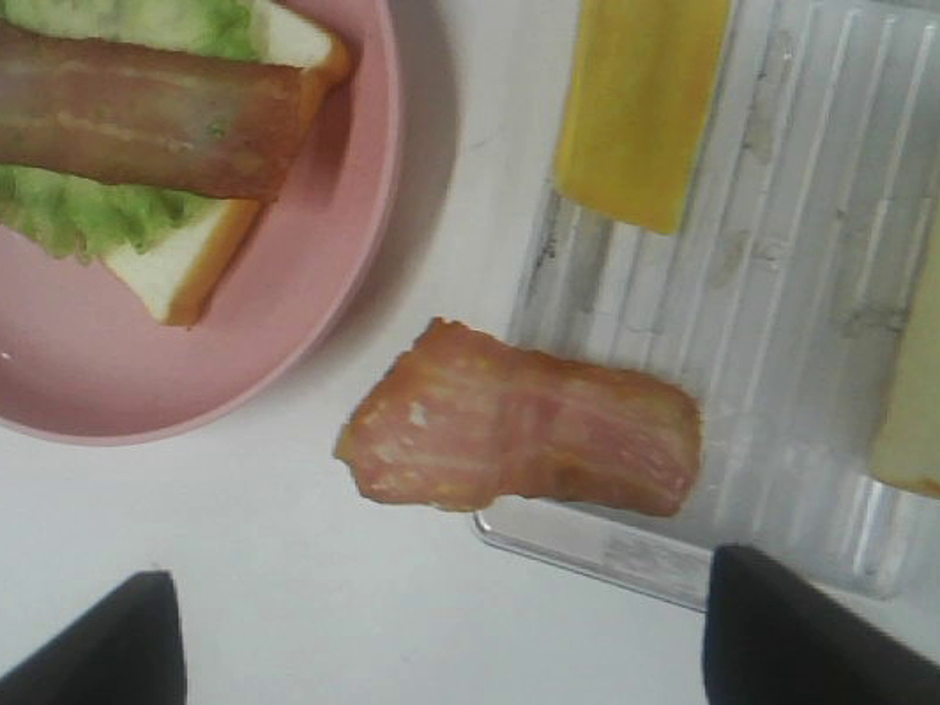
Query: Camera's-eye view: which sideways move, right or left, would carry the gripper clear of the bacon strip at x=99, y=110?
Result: right
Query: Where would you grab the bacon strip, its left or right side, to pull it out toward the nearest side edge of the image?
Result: left
